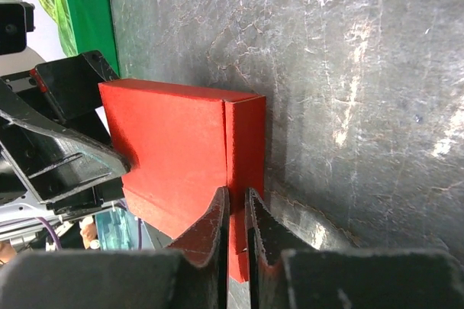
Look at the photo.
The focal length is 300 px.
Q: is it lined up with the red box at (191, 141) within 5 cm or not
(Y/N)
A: Y
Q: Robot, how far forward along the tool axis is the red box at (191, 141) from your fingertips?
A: 23 mm
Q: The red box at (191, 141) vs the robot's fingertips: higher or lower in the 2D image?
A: higher
